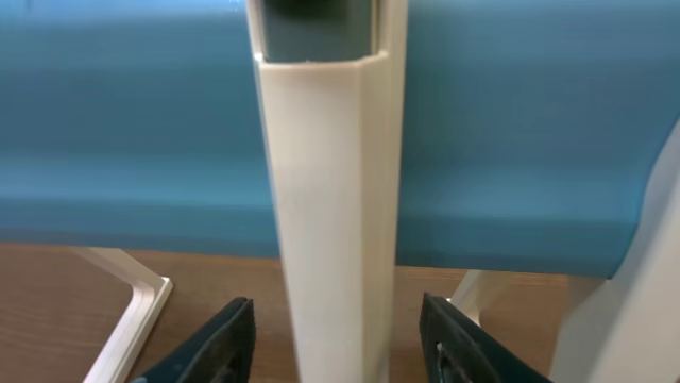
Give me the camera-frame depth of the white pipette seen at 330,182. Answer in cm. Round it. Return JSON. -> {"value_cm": 6}
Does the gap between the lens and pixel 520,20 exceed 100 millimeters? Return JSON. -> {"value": false}
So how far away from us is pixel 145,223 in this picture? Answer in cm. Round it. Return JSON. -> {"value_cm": 11}
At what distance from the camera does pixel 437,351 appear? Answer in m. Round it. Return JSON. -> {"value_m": 0.09}
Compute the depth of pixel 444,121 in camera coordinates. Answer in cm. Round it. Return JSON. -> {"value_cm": 8}
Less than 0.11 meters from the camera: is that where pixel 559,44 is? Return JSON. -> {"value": true}
